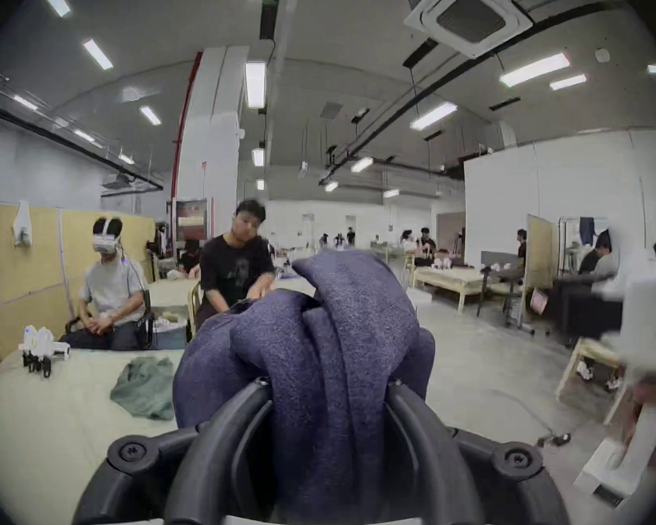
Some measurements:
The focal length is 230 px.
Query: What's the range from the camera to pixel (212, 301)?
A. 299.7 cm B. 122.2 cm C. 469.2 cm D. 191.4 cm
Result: B
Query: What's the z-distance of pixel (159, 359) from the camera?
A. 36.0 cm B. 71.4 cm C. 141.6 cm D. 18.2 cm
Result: B
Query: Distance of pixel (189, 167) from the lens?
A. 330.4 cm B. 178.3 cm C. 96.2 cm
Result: A
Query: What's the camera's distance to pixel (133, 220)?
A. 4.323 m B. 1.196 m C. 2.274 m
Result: C
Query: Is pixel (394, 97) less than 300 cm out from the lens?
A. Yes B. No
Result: B
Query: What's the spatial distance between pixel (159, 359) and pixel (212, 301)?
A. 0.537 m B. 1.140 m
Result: A
